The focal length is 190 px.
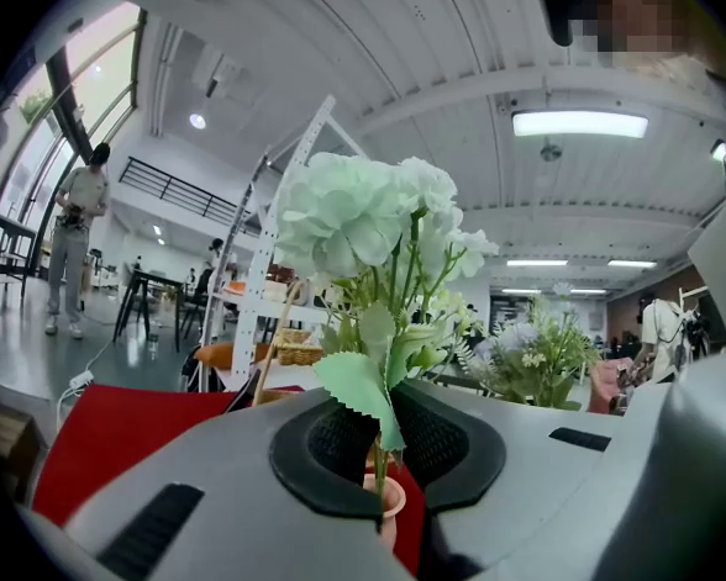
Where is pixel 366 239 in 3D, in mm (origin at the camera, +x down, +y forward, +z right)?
(-27, 98, 2)

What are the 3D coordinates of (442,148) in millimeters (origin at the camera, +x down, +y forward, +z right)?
(-1529, 1600, 829)

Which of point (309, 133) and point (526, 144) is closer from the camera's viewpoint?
point (309, 133)

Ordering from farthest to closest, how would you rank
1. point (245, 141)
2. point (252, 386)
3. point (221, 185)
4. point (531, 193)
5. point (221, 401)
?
point (221, 185) > point (245, 141) > point (531, 193) > point (221, 401) > point (252, 386)

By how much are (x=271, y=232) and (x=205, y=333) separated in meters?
0.720

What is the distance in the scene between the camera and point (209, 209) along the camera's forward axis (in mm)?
4265

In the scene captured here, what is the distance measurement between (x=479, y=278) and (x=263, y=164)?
5316mm

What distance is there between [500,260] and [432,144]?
10.858ft

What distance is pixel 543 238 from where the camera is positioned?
2.476 m

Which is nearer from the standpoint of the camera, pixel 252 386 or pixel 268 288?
pixel 252 386

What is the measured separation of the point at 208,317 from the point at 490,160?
110.53 inches

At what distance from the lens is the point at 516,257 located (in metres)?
3.462

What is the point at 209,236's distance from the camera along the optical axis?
4224mm

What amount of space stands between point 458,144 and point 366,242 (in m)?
2.256

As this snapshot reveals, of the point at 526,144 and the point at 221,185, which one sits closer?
the point at 526,144

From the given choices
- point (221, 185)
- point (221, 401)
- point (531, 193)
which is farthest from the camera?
point (221, 185)

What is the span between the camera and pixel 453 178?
1.974m

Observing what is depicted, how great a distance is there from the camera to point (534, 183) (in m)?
1.539

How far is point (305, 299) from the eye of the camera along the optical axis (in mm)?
851

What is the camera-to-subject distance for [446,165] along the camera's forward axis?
182.1 centimetres

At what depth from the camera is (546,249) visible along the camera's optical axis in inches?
109.56

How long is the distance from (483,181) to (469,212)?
2.196 ft

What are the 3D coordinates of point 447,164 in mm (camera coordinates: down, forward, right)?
(-1474, 1793, 963)
